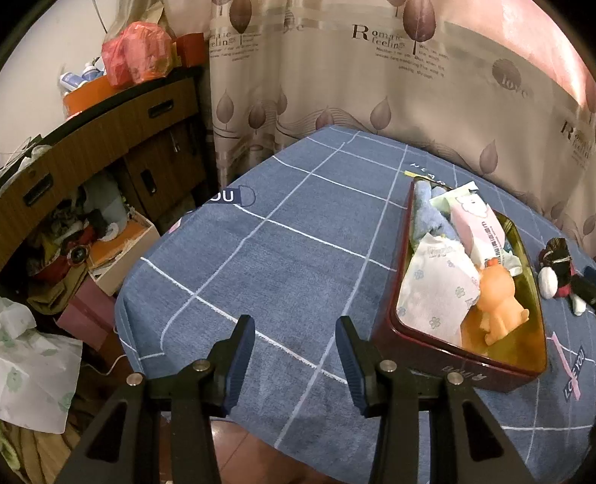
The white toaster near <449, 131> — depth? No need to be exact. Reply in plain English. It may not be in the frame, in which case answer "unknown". unknown
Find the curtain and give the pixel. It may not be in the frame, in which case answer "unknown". <374, 73>
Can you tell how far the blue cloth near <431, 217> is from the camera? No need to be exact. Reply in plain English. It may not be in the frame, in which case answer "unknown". From where the picture was taken, the blue cloth near <431, 217> is about 9 inches away.
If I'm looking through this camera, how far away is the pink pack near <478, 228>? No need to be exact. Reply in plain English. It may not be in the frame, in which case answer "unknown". From where the picture was taken, the pink pack near <478, 228> is about 8 inches away.
